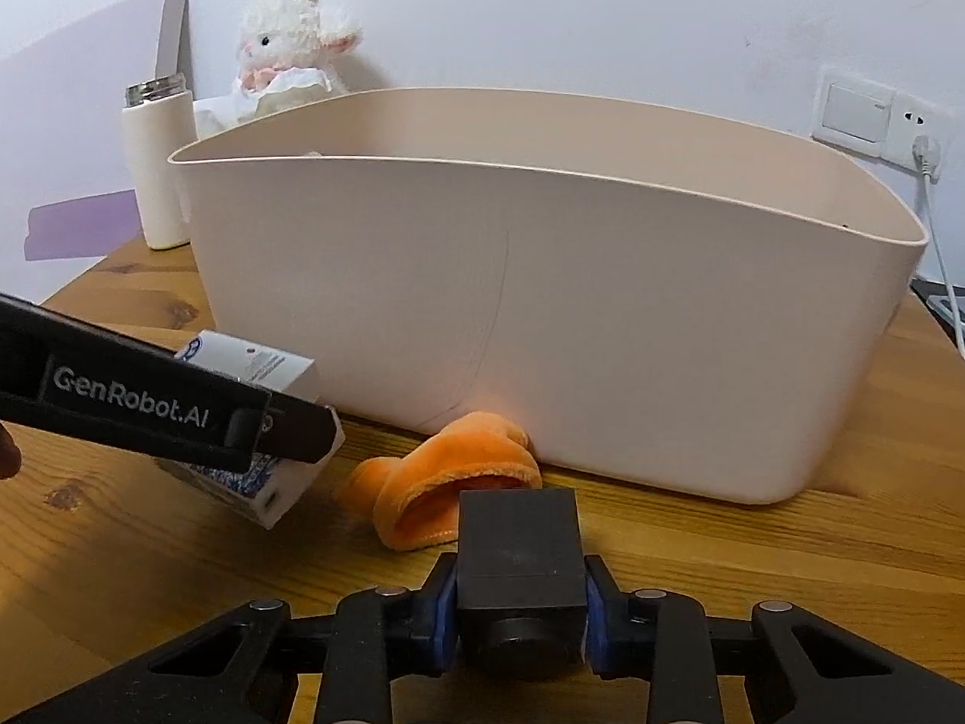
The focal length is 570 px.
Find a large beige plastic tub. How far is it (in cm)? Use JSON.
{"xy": [671, 292], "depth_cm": 15.3}
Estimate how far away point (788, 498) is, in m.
0.22
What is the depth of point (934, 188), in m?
0.51
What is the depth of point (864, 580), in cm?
18.8
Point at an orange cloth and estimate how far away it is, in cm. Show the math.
Location: (409, 495)
Edges: (370, 518), (527, 446)
Size in pixels = √((527 − 370)² + (518 − 446)²) = 173 px
Physical size ≈ 5.8 cm
Depth = focal length × physical size / size in pixels = 570 × 5.8 / 173 = 19.1 cm
